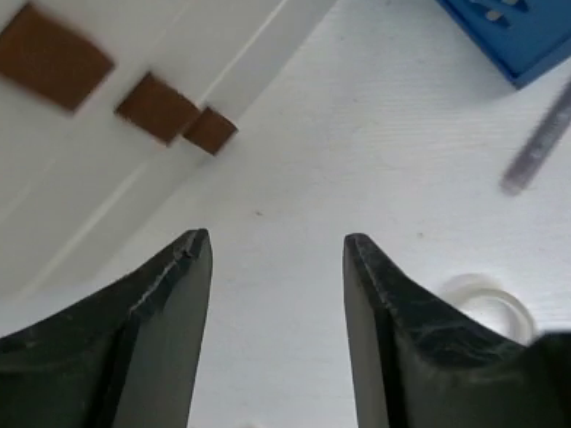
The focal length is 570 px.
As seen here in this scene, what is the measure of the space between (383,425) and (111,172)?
7.75 inches

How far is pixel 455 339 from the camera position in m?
0.079

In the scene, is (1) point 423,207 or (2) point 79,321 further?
(1) point 423,207

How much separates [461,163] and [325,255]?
95mm

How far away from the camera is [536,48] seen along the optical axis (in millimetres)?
269

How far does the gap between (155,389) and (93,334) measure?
0.017 metres

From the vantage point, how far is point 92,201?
0.829 ft

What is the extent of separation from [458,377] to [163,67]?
0.187m

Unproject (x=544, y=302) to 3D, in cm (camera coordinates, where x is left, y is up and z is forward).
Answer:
(-14.7, -5.0, 32.4)

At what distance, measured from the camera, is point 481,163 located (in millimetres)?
326

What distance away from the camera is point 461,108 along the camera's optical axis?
32.7 cm

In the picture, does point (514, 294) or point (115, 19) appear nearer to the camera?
point (115, 19)

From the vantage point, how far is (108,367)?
0.237ft

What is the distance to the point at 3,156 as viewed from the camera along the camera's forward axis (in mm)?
168

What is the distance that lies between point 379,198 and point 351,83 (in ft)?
0.229

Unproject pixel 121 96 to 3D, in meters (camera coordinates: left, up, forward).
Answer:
(0.058, 0.041, 0.200)

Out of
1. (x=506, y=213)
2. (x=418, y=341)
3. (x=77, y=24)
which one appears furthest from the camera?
(x=506, y=213)

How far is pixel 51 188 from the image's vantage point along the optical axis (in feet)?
0.687

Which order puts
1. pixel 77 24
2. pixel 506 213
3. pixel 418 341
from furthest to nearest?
pixel 506 213 → pixel 77 24 → pixel 418 341

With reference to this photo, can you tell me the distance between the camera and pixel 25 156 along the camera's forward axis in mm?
178

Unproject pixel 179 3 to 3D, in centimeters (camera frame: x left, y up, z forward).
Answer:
(3.5, 6.9, 18.5)

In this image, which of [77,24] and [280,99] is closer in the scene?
[77,24]

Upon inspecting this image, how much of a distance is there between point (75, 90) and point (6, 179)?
44 millimetres
